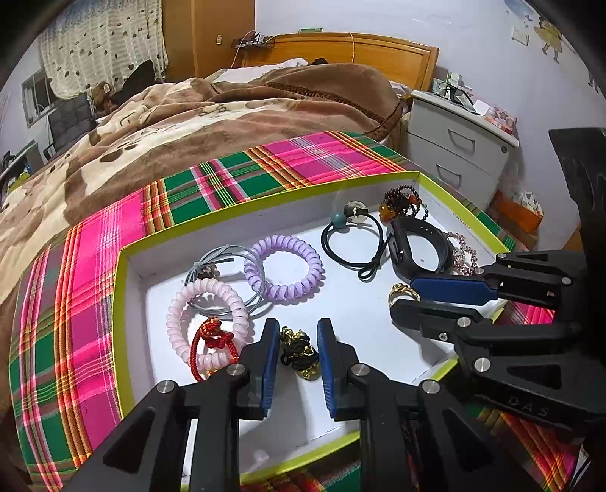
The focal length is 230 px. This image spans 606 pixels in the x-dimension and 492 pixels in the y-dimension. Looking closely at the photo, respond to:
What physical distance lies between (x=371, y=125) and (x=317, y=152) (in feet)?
1.444

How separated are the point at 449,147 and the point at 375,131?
285 mm

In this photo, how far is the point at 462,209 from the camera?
177 mm

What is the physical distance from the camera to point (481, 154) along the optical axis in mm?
530

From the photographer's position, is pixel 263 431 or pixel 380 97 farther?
pixel 380 97

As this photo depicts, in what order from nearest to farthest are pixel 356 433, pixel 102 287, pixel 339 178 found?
1. pixel 356 433
2. pixel 102 287
3. pixel 339 178

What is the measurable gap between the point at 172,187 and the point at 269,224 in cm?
15.1

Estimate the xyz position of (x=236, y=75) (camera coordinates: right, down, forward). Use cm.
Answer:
(-40.8, -120.2, 107.2)

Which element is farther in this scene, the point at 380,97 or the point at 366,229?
the point at 380,97

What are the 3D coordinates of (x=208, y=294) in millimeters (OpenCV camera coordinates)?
(-61, 20, 145)

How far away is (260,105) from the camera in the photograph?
0.671m

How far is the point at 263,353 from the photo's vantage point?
9.1cm

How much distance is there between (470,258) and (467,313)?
3.76 inches

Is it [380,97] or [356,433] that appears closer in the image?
[356,433]

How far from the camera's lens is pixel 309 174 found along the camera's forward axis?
25.0cm

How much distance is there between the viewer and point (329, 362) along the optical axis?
8.5 cm

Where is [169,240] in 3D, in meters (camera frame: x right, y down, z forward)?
(-0.092, -0.017, 0.145)

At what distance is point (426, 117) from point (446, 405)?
858 millimetres

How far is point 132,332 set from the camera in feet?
0.363

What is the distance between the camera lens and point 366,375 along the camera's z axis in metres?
0.075

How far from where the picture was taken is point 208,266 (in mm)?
150

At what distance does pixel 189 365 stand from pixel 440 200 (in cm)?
25.0

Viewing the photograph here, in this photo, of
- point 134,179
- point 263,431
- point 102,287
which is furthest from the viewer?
point 134,179
